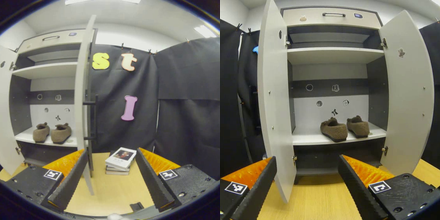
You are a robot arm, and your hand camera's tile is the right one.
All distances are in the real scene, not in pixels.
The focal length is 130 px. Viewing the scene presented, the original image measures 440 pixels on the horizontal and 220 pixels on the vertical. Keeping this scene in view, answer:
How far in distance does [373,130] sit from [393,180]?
0.609 m

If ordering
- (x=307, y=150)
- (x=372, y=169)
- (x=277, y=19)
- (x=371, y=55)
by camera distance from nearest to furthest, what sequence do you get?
(x=372, y=169) < (x=277, y=19) < (x=371, y=55) < (x=307, y=150)

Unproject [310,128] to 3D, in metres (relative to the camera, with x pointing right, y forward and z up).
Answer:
(-0.116, 0.748, -0.127)

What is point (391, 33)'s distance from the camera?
0.417m

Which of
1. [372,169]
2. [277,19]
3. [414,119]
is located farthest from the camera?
[414,119]

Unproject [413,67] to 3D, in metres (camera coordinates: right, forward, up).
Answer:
(0.320, 0.366, 0.167)

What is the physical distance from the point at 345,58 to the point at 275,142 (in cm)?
59.8

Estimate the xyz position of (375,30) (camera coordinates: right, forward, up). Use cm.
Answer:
(26.8, 51.5, 47.3)

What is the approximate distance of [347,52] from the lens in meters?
0.535

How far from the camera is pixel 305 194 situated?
48.8cm

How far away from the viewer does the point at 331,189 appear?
0.530m

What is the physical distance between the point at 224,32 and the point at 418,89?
138.6 centimetres

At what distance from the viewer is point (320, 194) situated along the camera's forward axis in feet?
1.602

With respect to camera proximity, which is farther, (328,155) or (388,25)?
(328,155)

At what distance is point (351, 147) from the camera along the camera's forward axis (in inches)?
33.33

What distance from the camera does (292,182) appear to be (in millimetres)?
440

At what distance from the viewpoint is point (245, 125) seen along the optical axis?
3.161ft

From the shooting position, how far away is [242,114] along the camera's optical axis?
950mm

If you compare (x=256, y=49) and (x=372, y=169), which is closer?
(x=372, y=169)

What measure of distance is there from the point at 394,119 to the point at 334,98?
16.02 inches

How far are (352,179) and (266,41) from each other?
0.343 m

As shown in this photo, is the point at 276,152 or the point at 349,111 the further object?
the point at 349,111

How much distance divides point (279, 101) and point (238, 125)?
866 mm
